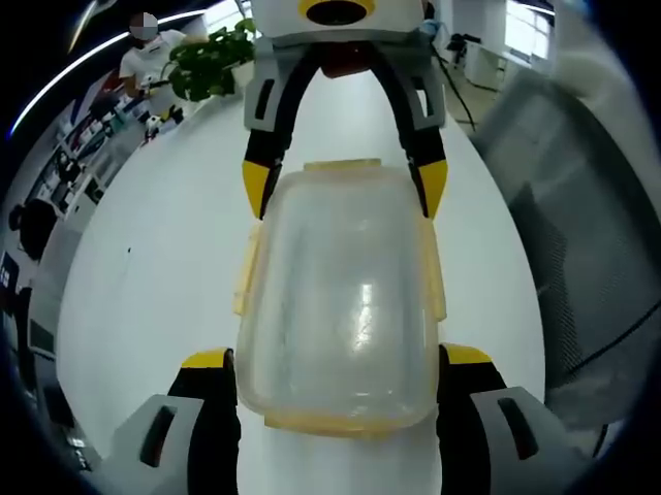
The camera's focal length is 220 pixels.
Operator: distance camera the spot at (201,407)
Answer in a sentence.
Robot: The z-distance from the camera to the spot at (201,407) is 1.9 inches.
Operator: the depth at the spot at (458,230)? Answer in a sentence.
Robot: The spot at (458,230) has a depth from the camera of 8.0 inches.
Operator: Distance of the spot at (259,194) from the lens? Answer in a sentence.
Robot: Relative to the camera, the spot at (259,194) sits at a depth of 5.7 inches.
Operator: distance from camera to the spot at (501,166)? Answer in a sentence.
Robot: The spot at (501,166) is at a depth of 9.9 inches.
